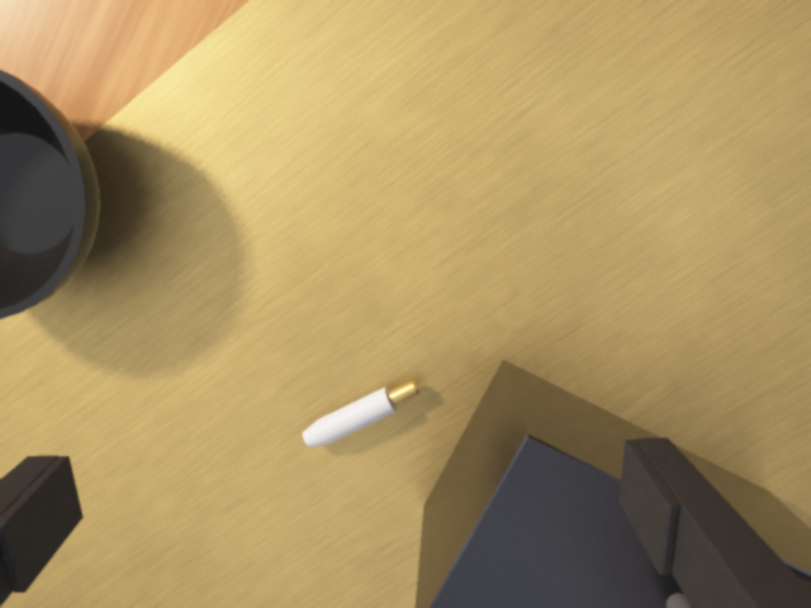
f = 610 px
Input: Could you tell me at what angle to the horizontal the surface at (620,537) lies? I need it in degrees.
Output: 0°
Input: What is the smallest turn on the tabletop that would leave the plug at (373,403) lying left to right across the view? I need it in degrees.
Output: 28°
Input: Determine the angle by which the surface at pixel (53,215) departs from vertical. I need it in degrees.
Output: 90°
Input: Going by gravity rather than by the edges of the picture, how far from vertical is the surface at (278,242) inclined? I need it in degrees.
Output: 90°
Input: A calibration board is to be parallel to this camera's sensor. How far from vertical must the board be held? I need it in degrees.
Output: 79°
